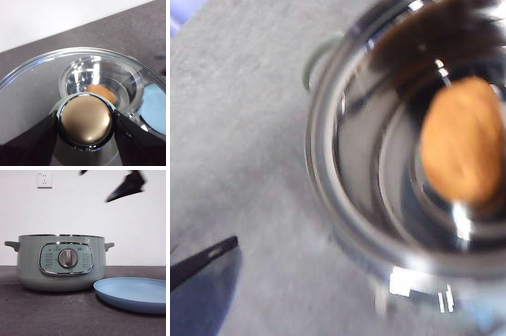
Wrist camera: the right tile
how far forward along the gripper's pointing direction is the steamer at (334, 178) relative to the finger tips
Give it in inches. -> It's 6.1 inches.
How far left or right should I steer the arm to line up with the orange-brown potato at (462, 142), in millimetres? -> Estimate: 53 millimetres right.
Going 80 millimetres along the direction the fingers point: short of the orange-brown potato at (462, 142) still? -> yes
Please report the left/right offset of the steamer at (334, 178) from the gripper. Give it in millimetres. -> It's 37 millimetres left.
